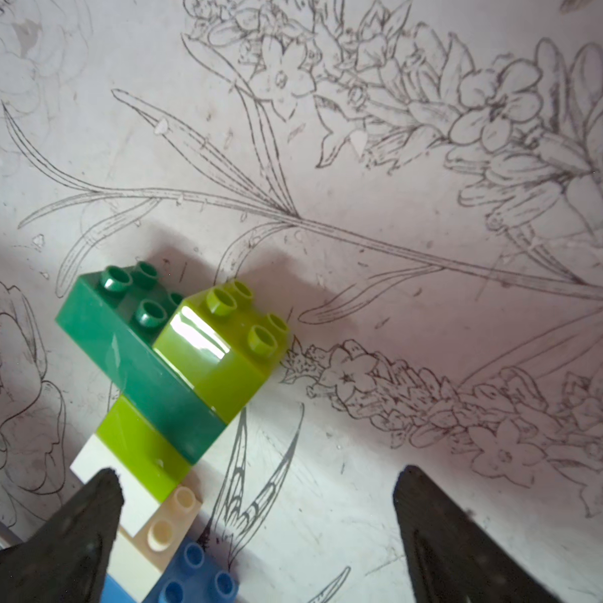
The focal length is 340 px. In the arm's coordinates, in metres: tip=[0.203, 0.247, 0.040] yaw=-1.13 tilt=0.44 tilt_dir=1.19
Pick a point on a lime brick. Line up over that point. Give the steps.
Lime brick: pixel (223, 344)
Spot straight below the gripper: (286, 426)
Error right in the image: about -0.012 m
Error up in the image: about 0.037 m
Image right, in the arm's axes = (cos(yaw), sin(yaw)) = (cos(-1.13), sin(-1.13)) = (0.427, -0.904)
Image up, in the arm's axes = (-sin(yaw), cos(yaw)) = (0.904, 0.427)
Move = error right * image right + error up * image up = -0.012 * (0.427, -0.904) + 0.037 * (0.904, 0.427) = (0.028, 0.027) m
Target = tip + move = (0.203, 0.247) + (0.028, 0.027) = (0.231, 0.274) m
Distance to move = sqrt(0.028^2 + 0.027^2) = 0.039 m
Lined up before moving (within 0.02 m)? 0.039 >= 0.02, so no
